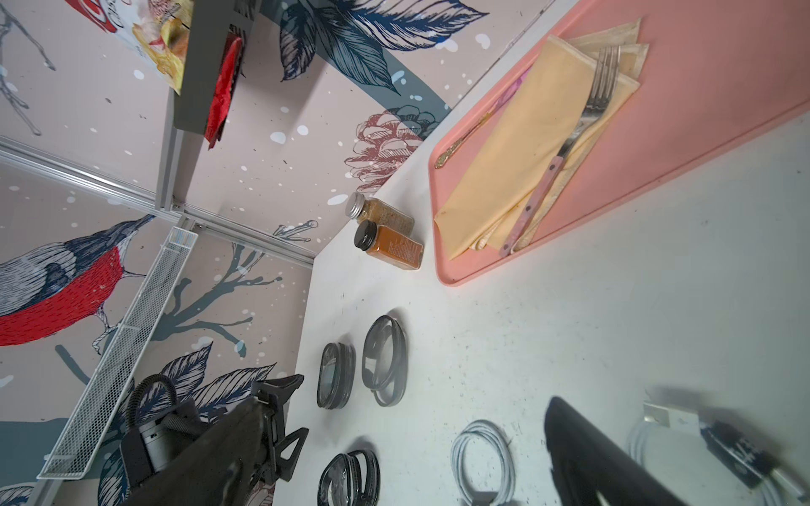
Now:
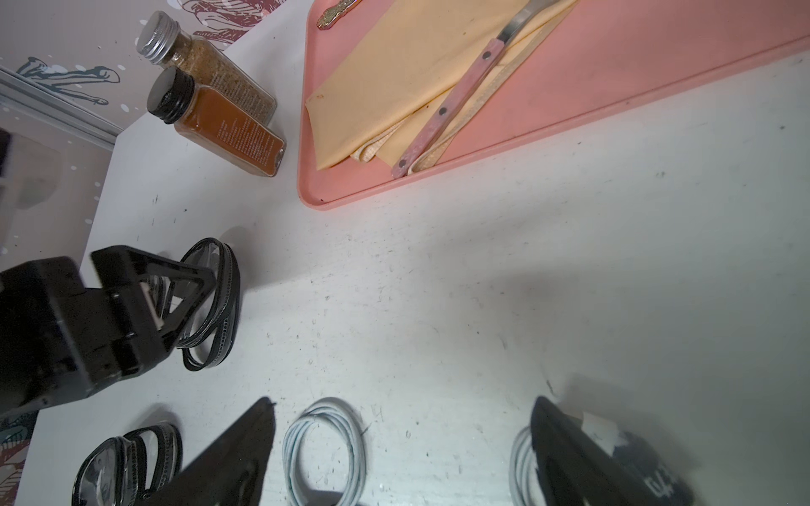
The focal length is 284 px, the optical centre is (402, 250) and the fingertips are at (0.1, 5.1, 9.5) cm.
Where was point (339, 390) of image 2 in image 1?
[485, 413]
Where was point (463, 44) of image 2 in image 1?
[535, 161]
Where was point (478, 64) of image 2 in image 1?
[548, 173]
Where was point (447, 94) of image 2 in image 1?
[529, 196]
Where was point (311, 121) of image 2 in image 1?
[439, 229]
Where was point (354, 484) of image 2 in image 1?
[506, 483]
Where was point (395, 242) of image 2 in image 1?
[510, 301]
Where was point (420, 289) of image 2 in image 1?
[534, 332]
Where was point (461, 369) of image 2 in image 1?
[575, 387]
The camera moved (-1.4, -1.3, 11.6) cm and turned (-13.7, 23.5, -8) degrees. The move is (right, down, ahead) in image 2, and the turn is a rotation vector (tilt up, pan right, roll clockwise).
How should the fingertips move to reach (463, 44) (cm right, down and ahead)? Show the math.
In image 1: (535, 161)
Lens distortion: small
With the camera's turn undone = (535, 161) rotated by (13.7, -23.5, 8) degrees = (431, 105)
Disparity in y = 105 - 44 = 61 px
Pixels from centre = 105 - 250 = -145 px
Depth = (focal length × move down - pixels from centre × move ahead) / disparity = (284 × (-1.3) - (-145) × 11.6) / 61 = (-369.2 - (-1682)) / 61 = 1312.8 / 61 = 21.5 cm
Right of the camera ≈ 4.6 cm
Down from the camera ≈ -14.5 cm
Offset = (right, down, depth) - fingertips = (4.6, -14.5, 21.5) - (0.1, 5.1, 9.5) = (4.5, -19.6, 12.0) cm
Would closing now pinch that exact spot? no
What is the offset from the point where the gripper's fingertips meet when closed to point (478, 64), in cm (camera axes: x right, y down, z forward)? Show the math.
In image 1: (548, 173)
Lens distortion: small
With the camera's turn undone = (548, 173) rotated by (13.7, -23.5, 8) degrees = (440, 121)
Disparity in y = 121 - 64 = 57 px
Pixels from centre = 121 - 250 = -129 px
Depth = (focal length × move down - pixels from centre × move ahead) / disparity = (284 × (-1.3) - (-129) × 11.6) / 57 = (-369.2 - (-1496.4)) / 57 = 1127.2 / 57 = 19.8 cm
Right of the camera ≈ 5.3 cm
Down from the camera ≈ -12.1 cm
Offset = (right, down, depth) - fingertips = (5.3, -12.1, 19.8) - (0.1, 5.1, 9.5) = (5.2, -17.2, 10.3) cm
Would closing now pinch that exact spot? no
